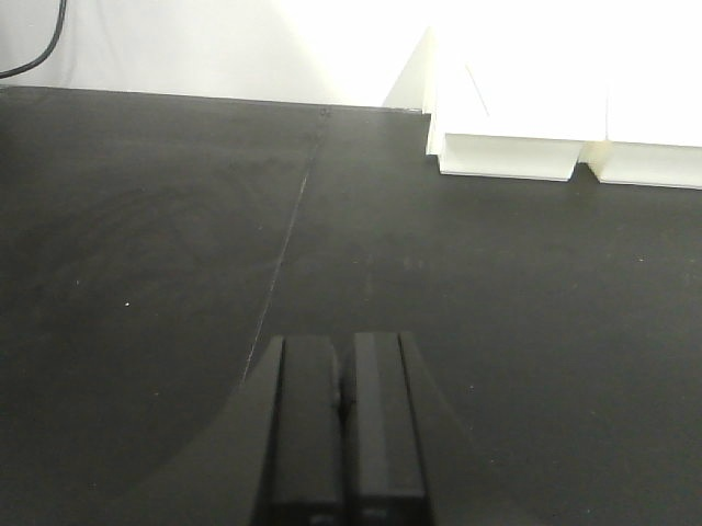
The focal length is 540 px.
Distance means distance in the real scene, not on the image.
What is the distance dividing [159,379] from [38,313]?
108mm

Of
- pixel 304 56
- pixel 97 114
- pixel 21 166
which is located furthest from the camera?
pixel 304 56

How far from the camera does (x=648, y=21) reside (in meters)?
0.652

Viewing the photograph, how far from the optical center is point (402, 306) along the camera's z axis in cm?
37.5

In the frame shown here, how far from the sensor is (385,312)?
368 millimetres

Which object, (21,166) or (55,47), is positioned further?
(55,47)

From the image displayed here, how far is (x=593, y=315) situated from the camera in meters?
0.376

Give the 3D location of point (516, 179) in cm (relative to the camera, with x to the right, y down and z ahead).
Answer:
(17.7, -6.0, 54.6)

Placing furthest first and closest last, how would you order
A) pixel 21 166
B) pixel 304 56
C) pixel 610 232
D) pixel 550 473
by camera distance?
1. pixel 304 56
2. pixel 21 166
3. pixel 610 232
4. pixel 550 473

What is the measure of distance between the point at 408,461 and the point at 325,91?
2.285 feet

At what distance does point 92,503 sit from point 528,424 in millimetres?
220

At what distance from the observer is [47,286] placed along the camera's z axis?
1.248 feet

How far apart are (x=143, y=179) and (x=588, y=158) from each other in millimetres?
446

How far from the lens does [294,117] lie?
67.6 centimetres

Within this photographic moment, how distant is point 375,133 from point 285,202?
0.640ft

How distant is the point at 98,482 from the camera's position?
0.847ft

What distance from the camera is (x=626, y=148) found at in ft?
1.665

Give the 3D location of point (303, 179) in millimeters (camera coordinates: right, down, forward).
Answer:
(-35, -59, 535)

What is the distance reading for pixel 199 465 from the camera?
0.071 metres

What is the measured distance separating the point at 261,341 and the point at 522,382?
0.522ft

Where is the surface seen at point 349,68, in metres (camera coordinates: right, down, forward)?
(0.013, -0.223, 0.714)

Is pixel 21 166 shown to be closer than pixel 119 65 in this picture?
Yes

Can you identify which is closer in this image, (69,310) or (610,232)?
(69,310)
